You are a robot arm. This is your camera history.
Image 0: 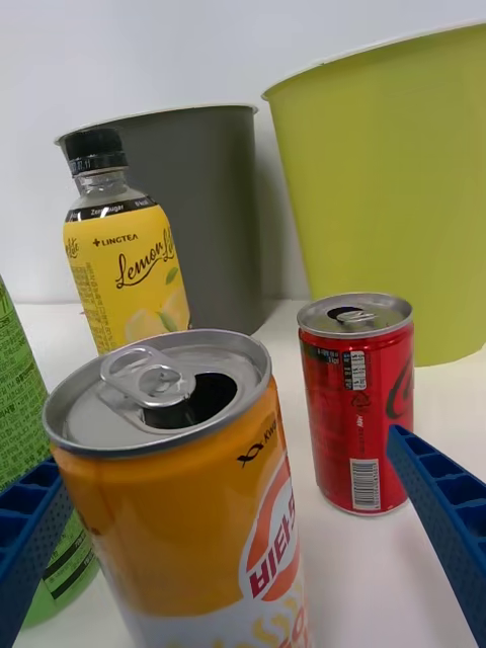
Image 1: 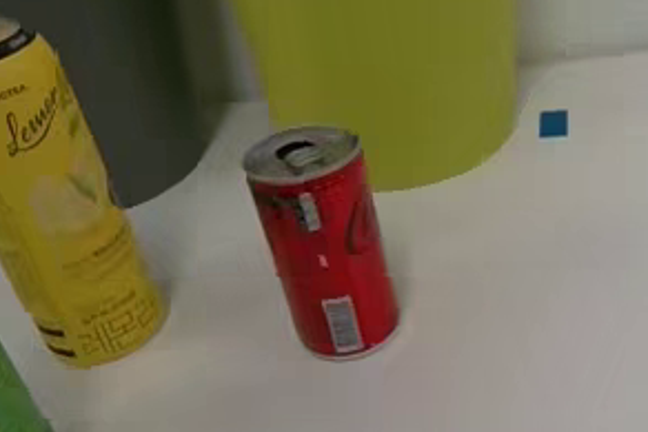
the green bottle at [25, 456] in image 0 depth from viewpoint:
16.2 centimetres.
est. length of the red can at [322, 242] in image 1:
11.1 centimetres.
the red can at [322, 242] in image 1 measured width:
5.0 centimetres.
